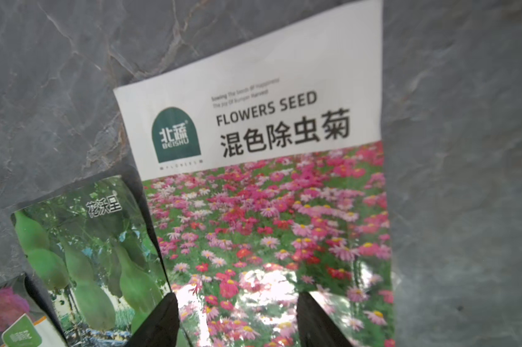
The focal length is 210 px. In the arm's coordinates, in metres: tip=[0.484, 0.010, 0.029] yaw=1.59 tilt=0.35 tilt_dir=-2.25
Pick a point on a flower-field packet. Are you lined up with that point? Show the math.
Flower-field packet: at (268, 208)
Spot straight below the gripper: (247, 279)
Error right in the image ≈ 0.010 m
Error up in the image ≈ 0.039 m
Image right, in the arm's axes = (cos(yaw), sin(yaw)) = (cos(1.59), sin(1.59)) = (-0.019, 1.000)
Image up, in the arm's axes = (-sin(yaw), cos(yaw)) = (-1.000, -0.019)
Move = error right * image right + error up * image up = 0.010 * (-0.019, 1.000) + 0.039 * (-1.000, -0.019) = (-0.039, 0.009) m
Goal = tip + move = (0.484, 0.010) + (-0.039, 0.009) = (0.445, 0.019) m
Distance to move = sqrt((-0.039)^2 + 0.009^2) = 0.040 m
Lined up (within 0.02 m)? 0.040 >= 0.02, so no
